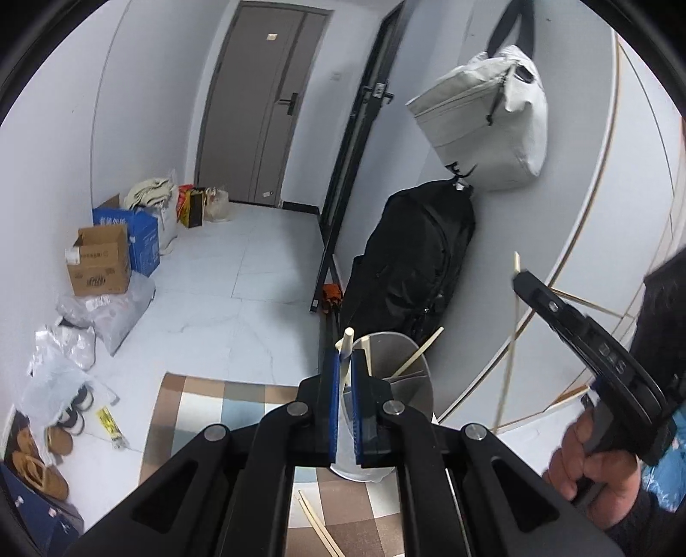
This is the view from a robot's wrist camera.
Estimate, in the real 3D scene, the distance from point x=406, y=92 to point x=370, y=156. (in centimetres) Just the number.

40.3

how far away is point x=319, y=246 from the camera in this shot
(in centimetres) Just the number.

186.9

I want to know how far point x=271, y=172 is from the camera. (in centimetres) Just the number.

216.7

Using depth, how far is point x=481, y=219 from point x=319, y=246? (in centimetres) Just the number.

148.4

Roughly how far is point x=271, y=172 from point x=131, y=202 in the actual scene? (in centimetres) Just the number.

144.2

